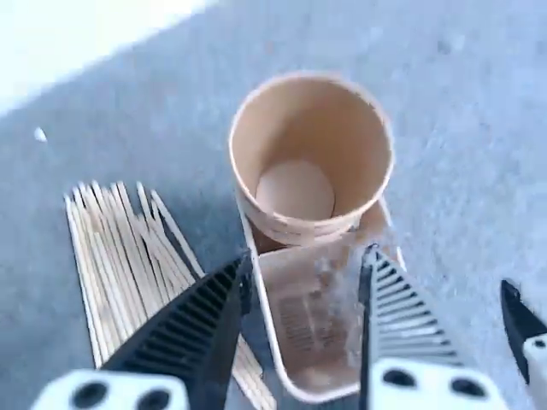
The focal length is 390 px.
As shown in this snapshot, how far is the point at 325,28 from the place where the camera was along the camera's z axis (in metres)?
0.432

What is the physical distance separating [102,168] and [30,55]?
0.437ft

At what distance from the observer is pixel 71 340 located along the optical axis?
0.329m

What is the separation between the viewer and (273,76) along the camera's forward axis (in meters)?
0.413

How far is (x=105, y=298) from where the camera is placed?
33.9 cm

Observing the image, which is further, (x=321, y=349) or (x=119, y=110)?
(x=119, y=110)

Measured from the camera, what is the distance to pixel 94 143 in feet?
1.282

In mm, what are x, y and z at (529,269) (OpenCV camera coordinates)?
(227, 58, 344)

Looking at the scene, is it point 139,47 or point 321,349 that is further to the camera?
point 139,47

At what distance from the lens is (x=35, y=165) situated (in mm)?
384

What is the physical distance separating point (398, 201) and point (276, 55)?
205mm

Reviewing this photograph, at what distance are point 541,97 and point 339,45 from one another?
8.49 inches

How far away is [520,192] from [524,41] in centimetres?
18.0

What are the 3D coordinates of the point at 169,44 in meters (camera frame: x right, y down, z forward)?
(-0.115, -0.176, 0.429)

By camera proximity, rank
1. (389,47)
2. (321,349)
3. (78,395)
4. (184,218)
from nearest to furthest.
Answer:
(78,395) < (321,349) < (184,218) < (389,47)

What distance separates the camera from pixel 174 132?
1.291 ft

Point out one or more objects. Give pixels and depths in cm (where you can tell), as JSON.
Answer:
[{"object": "basket", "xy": [282, 342]}, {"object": "wooden chopsticks", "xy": [120, 257], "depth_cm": 34.8}]

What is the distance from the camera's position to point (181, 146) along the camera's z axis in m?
0.388
